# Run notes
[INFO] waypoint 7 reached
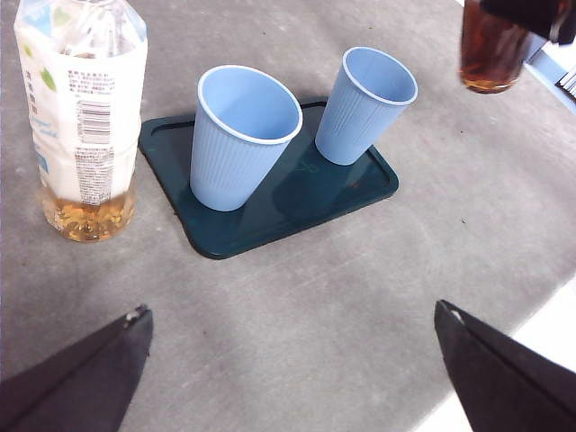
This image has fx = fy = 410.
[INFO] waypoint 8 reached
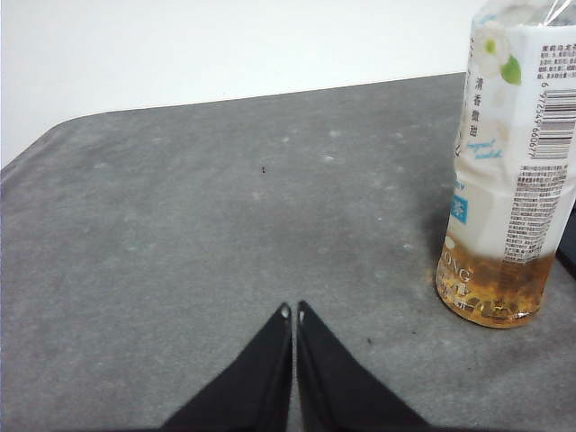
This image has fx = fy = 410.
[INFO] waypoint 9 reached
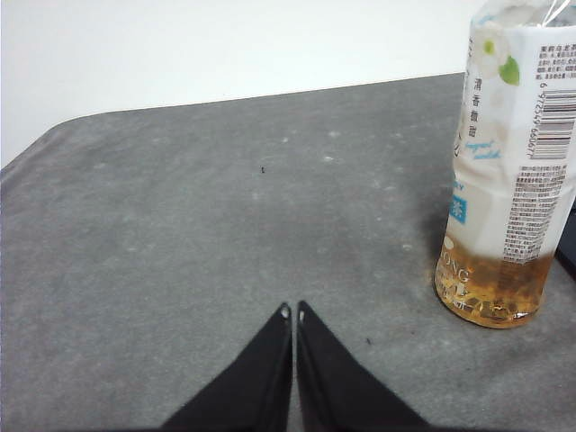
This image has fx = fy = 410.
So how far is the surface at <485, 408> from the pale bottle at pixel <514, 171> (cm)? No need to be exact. 12 cm
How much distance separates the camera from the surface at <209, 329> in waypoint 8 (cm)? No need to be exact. 27 cm
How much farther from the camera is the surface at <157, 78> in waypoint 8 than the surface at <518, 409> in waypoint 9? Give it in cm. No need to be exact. 44 cm
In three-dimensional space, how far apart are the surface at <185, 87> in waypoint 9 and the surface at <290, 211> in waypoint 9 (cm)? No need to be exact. 38 cm
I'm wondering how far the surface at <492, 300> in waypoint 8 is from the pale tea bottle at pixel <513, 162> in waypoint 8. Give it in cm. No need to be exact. 9 cm
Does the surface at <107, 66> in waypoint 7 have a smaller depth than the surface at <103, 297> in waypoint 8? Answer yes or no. yes
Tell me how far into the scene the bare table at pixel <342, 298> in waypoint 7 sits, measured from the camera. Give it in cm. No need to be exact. 38 cm
